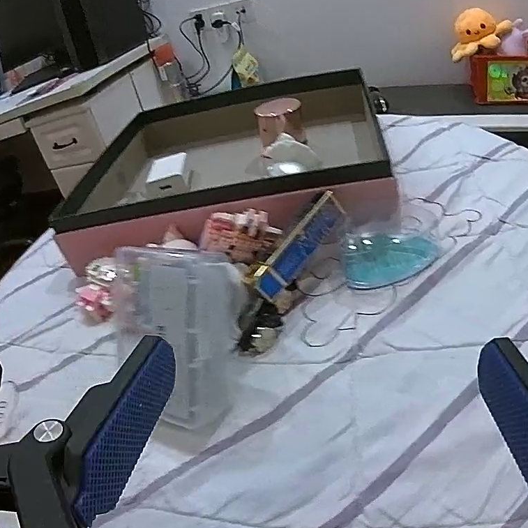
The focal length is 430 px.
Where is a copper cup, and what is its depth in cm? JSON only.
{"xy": [280, 116], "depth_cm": 39.8}
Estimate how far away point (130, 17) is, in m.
1.30
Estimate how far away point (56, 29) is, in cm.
132.3
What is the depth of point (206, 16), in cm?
138.6
